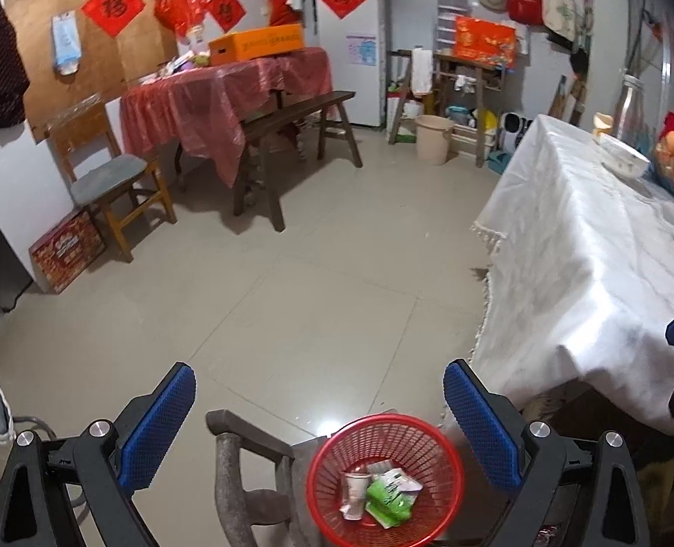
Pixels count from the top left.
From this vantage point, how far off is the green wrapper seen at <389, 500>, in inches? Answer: 15
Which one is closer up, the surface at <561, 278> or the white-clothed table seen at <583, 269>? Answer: white-clothed table seen at <583, 269>
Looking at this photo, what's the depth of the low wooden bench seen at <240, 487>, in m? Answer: 0.28
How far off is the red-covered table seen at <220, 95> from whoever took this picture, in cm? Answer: 97
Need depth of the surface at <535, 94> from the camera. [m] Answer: 1.79
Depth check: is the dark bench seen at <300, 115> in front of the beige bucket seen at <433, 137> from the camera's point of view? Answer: yes
